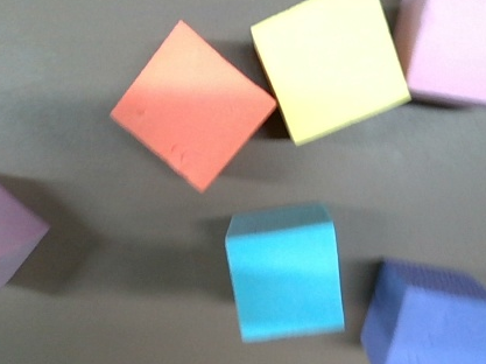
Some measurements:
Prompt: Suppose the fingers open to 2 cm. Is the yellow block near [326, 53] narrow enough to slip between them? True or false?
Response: false

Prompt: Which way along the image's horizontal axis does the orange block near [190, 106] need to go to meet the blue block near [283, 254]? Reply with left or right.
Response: right

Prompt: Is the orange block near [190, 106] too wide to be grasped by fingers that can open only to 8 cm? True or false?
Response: false

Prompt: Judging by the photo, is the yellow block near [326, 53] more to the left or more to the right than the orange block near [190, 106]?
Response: right

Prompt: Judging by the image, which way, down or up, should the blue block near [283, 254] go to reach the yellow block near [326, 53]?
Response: up

